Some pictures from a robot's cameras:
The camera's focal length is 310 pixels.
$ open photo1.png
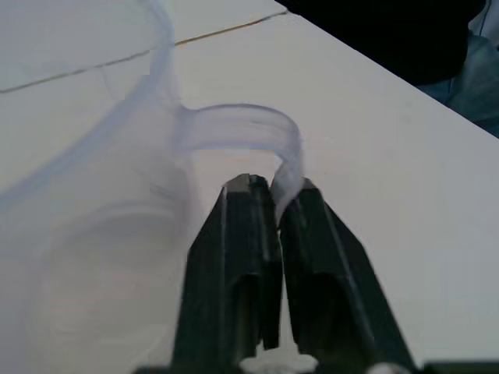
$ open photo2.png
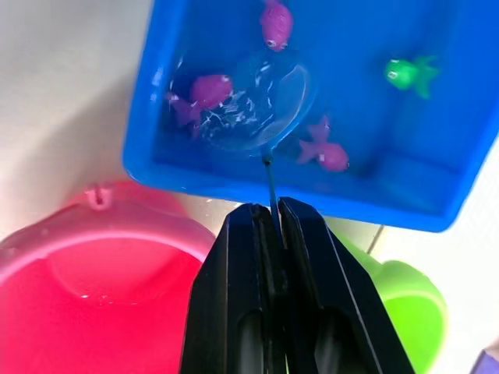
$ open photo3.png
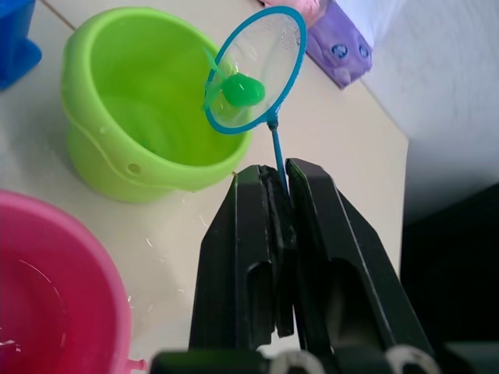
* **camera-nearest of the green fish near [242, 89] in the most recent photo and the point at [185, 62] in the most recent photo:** the green fish near [242, 89] in the most recent photo
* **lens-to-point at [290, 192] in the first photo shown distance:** 7.3 cm
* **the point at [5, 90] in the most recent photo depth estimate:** 18.5 cm
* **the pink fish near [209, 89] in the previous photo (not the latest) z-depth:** 16.2 cm
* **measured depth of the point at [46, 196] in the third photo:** 17.9 cm
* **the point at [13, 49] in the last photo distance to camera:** 18.0 cm
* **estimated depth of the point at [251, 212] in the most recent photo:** 6.6 cm
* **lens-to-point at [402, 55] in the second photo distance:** 20.6 cm
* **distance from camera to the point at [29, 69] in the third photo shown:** 19.4 cm
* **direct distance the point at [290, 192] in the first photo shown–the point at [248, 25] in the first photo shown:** 20.7 cm
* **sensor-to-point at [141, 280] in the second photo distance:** 20.4 cm
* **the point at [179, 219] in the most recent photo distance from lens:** 22.5 cm
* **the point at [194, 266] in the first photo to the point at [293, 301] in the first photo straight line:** 2.3 cm
